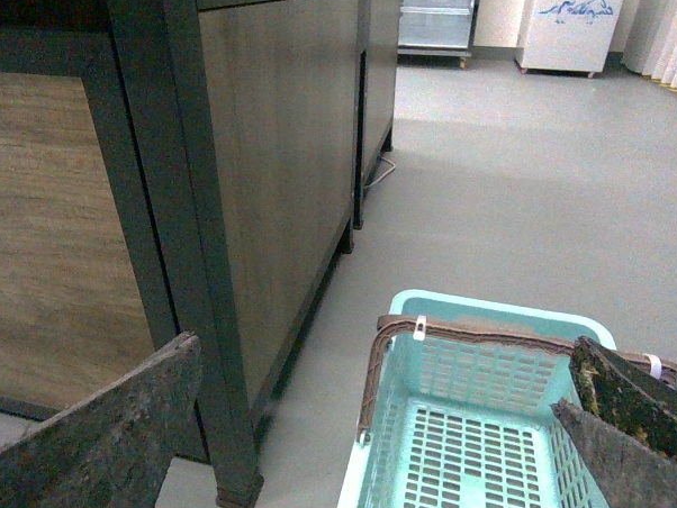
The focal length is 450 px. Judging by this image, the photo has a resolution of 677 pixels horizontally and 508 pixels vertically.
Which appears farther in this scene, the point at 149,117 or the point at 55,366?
the point at 55,366

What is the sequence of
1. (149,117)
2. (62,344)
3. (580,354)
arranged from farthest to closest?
1. (62,344)
2. (149,117)
3. (580,354)

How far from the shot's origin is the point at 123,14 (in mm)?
283

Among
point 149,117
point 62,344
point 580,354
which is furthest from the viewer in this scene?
point 62,344

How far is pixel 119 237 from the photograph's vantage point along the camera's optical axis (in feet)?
1.293

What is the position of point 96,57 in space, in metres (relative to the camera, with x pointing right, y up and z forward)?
(-0.166, 0.134, 0.305)

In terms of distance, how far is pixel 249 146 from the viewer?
440 mm

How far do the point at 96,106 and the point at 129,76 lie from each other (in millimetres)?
43

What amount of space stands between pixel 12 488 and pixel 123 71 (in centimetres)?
30.7

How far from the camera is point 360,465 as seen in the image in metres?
0.427

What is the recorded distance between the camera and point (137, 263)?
0.400m

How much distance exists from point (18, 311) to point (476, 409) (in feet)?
2.079

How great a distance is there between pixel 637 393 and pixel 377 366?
381 millimetres

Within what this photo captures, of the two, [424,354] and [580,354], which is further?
[424,354]

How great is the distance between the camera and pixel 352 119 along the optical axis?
0.942 meters

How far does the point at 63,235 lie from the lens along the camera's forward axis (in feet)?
1.359

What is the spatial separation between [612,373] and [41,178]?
43.8 cm

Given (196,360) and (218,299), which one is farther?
(218,299)

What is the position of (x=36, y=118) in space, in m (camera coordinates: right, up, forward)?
(-0.238, 0.107, 0.352)

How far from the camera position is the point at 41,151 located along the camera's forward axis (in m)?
0.368

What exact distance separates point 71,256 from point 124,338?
10.2 centimetres

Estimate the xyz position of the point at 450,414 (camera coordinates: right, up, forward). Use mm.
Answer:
(175, -250, 699)

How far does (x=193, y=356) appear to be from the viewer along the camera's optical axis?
97 millimetres
